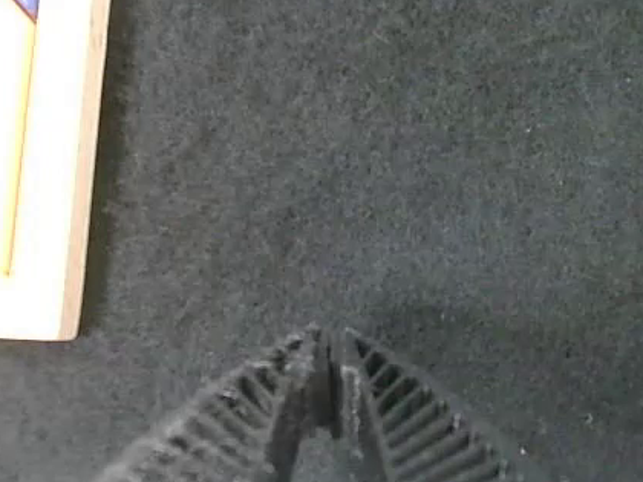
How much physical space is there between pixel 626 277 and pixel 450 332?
3.9 cm

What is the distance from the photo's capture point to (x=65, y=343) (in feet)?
0.499

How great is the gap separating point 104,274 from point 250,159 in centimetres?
3.9

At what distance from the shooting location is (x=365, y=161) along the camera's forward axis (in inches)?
5.82

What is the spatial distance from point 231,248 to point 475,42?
0.069 m

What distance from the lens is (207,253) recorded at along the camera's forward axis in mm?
149

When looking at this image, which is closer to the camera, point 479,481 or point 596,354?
point 479,481

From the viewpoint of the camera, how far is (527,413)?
5.49 inches

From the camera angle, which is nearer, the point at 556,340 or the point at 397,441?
the point at 397,441

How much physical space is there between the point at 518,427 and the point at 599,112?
0.070 meters

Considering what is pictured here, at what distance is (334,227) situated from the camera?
148 mm

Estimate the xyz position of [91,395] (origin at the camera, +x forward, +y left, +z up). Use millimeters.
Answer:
(149, 47, -32)

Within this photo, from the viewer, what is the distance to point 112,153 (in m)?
0.155

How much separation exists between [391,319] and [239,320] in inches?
1.24

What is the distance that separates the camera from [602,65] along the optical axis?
0.476ft

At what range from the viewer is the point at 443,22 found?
0.150 metres

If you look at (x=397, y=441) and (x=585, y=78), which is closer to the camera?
(x=397, y=441)

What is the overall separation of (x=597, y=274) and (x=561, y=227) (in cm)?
1.3

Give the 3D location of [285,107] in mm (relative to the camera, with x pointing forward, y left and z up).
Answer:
(152, 8, 29)

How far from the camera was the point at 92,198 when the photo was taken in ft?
0.511

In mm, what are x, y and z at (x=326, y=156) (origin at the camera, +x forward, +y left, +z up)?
(150, -1, 18)
